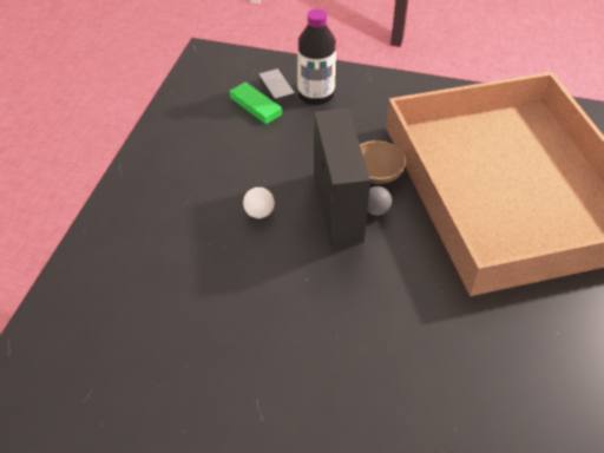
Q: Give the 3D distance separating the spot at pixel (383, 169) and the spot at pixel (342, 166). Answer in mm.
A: About 178 mm
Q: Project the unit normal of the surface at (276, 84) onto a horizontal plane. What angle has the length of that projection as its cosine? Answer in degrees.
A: About 90 deg
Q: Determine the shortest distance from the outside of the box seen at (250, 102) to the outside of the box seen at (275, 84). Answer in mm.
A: About 7 mm
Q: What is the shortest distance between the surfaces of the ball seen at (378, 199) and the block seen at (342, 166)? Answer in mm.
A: About 9 mm
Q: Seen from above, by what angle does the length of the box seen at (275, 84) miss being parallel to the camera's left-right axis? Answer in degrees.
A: About 66 deg
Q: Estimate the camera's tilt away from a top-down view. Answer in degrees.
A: About 41 deg
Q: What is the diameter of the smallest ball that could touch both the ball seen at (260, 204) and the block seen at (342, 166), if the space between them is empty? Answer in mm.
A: About 67 mm
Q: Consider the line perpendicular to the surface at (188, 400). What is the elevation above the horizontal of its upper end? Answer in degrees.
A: About 90 deg
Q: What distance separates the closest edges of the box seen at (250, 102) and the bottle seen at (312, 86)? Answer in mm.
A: About 48 mm
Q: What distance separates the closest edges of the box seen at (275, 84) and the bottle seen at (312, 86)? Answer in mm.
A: About 10 mm
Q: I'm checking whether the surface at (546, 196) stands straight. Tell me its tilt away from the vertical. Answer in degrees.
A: About 90 deg
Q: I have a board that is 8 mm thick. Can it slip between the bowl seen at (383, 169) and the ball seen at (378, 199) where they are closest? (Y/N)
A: Y
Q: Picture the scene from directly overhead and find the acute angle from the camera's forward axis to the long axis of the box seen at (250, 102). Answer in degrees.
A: About 42 deg
